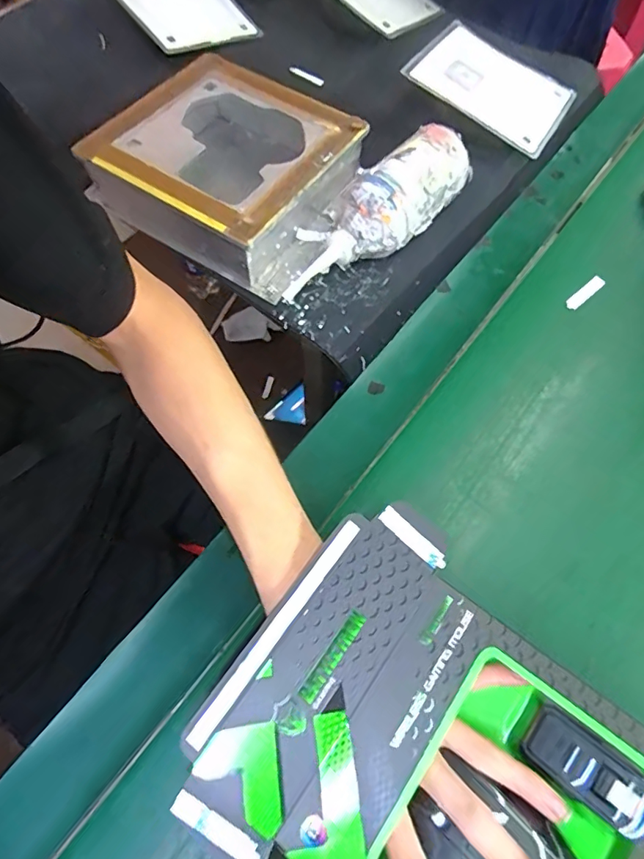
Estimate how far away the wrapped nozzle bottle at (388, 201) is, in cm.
45.9
